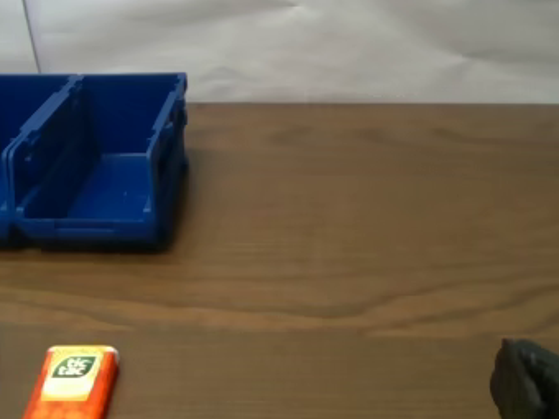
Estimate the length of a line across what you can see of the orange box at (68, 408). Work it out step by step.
Real size ≈ 3.8 cm
Edge pixels: (31, 398), (102, 418)
Apparent size = √((102 - 31)² + (418 - 398)²) = 74 px
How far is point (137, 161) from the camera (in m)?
0.498
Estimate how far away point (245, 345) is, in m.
0.315
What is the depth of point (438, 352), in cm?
30.8
